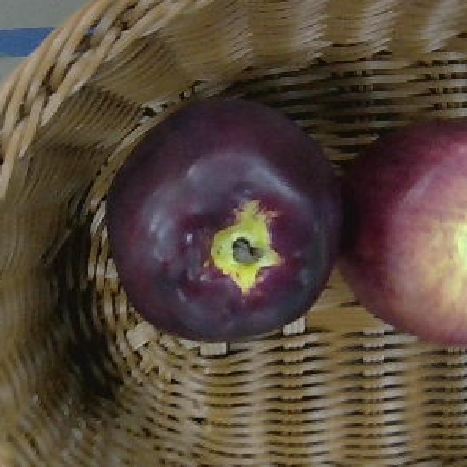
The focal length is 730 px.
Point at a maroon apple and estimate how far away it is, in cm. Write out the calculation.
Location: (224, 203)
Opposite edges: (224, 99), (224, 340)
Size in the image = 340 - 99 = 241 px
Actual size ≈ 7.7 cm
Distance from the camera = focal length × actual size / size in the image = 730 × 7.7 / 241 = 23.3 cm
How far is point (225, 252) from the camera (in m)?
0.22
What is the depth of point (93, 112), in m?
0.24
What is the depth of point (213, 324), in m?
0.23
